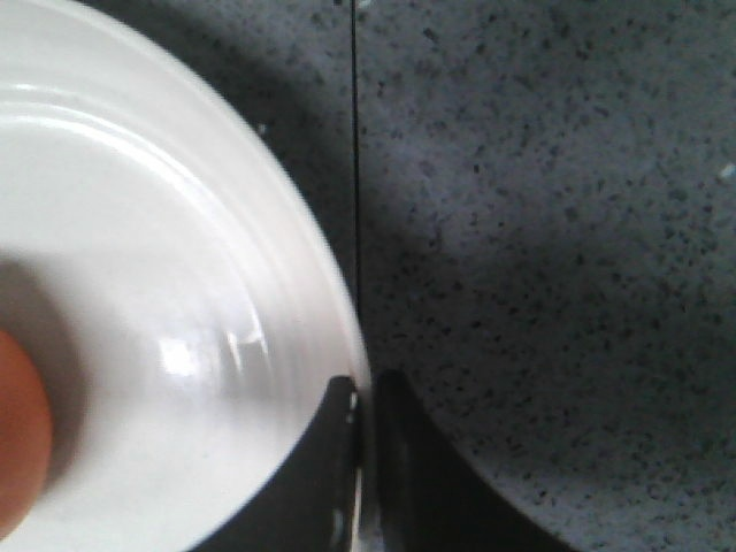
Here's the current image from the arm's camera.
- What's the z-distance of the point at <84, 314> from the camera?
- Roughly 14.6 centimeters.
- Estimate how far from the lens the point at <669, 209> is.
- Roughly 14.0 centimeters.
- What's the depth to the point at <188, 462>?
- Roughly 14.8 centimeters.
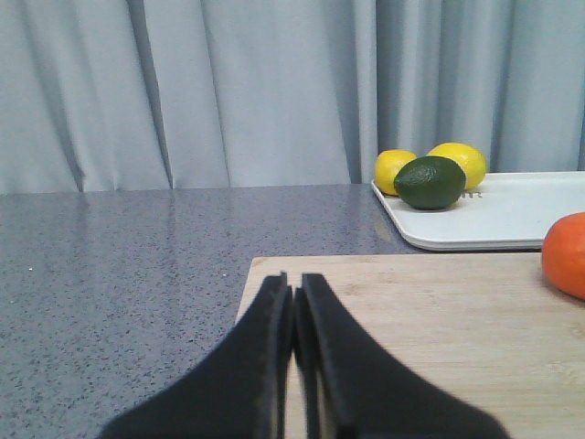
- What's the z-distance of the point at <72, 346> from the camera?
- Roughly 30.2 centimeters.
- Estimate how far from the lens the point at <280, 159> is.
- Roughly 70.0 centimeters.
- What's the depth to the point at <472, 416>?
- Roughly 6.0 centimeters.
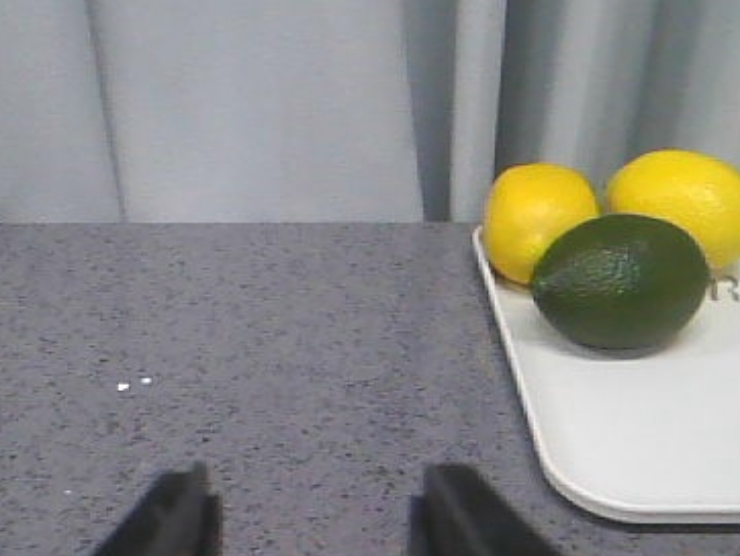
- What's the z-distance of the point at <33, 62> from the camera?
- Roughly 57.1 centimeters.
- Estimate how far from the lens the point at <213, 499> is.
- Roughly 11.4 centimeters.
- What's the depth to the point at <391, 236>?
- Roughly 62.1 centimeters.
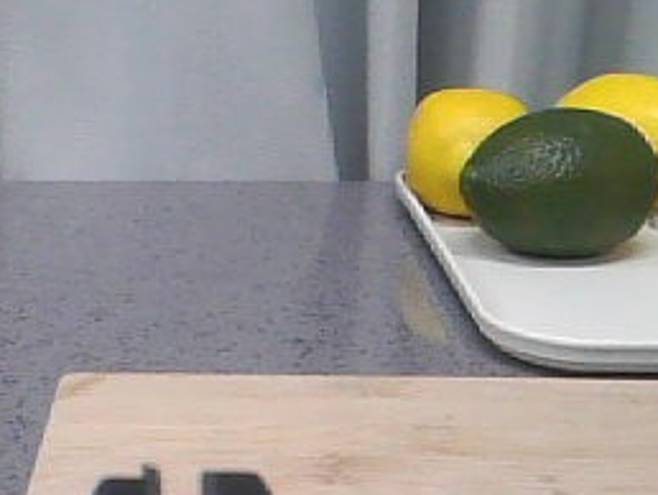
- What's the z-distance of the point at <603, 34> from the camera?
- Roughly 75.4 centimeters.
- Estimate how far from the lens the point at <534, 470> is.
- Roughly 34.0 centimeters.
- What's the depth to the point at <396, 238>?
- Roughly 60.0 centimeters.
